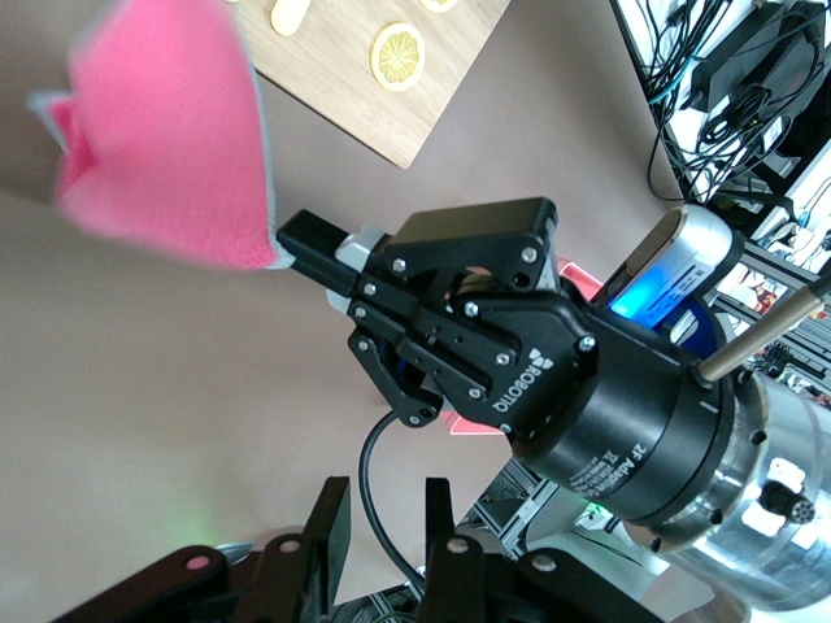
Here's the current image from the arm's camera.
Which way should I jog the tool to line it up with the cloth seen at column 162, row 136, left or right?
Left
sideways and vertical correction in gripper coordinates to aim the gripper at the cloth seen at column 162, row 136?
Left by 5.1 inches and up by 5.9 inches
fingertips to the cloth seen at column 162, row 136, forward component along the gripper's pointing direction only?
4.7 inches
